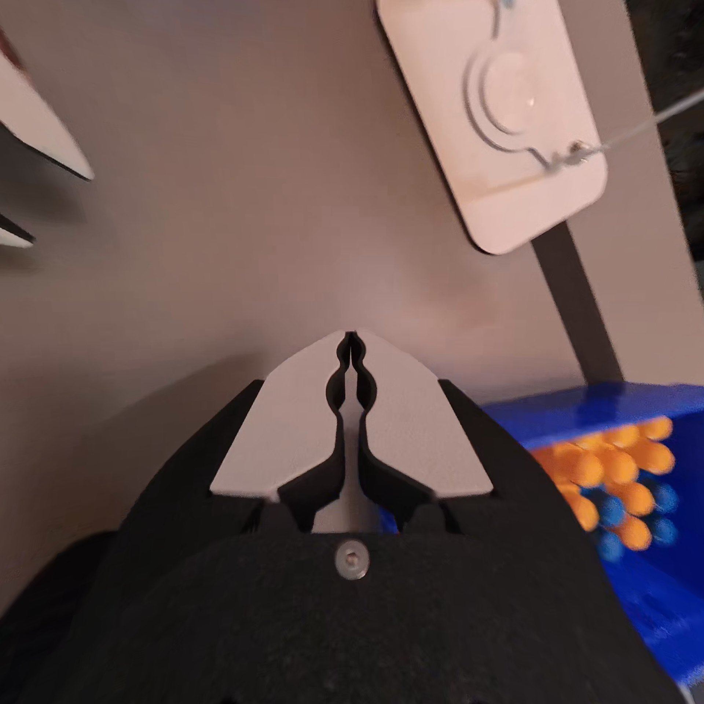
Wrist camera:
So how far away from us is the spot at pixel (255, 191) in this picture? 21 centimeters
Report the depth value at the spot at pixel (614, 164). 29 centimeters
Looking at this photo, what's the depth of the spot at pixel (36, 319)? 18 centimeters
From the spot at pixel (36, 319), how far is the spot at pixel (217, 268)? 11 centimeters
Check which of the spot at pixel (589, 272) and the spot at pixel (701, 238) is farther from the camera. the spot at pixel (701, 238)
